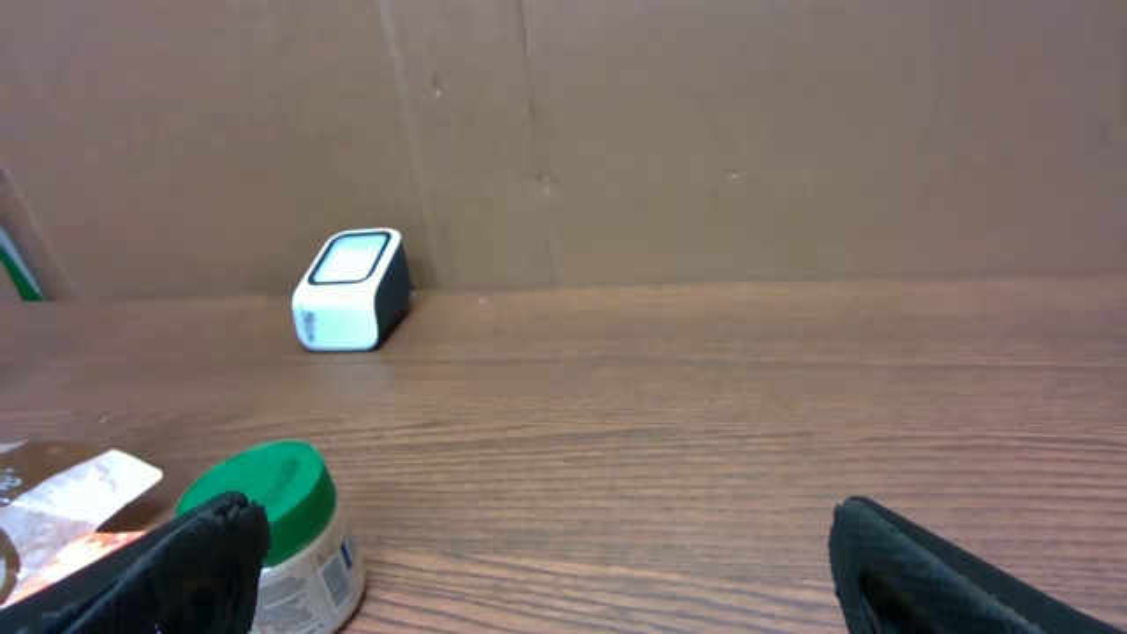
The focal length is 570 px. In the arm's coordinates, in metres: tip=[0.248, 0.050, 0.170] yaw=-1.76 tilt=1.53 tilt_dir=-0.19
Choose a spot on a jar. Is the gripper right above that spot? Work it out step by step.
Jar: at (310, 582)
Where the gripper would land: below the image
Gap right in the image ~ -0.133 m
Gap up in the image ~ 0.109 m
Image right, in the arm's axes = (cos(yaw), sin(yaw)) = (cos(-1.76), sin(-1.76)) = (-0.188, -0.982)
Image up, in the arm's axes = (-sin(yaw), cos(yaw)) = (0.982, -0.188)
Move = gap right * image right + gap up * image up = -0.133 * (-0.188, -0.982) + 0.109 * (0.982, -0.188) = (0.132, 0.110) m
Goal = tip + move = (0.248, 0.050) + (0.132, 0.110) = (0.380, 0.160) m
Length of the move = sqrt(0.132**2 + 0.110**2) = 0.172 m
Lined up (within 0.02 m)? 0.172 >= 0.02, so no
